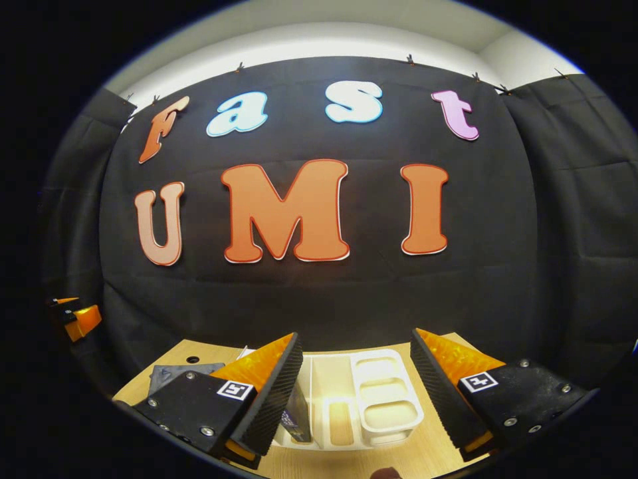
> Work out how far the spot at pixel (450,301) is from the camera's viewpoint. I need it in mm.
606 millimetres
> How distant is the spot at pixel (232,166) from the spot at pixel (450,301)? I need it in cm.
86 centimetres
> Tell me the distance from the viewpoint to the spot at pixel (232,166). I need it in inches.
22 inches
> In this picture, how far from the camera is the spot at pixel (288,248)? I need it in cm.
58 centimetres
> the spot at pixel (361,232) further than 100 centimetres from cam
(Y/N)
N
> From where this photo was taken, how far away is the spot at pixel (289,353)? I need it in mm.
114 millimetres
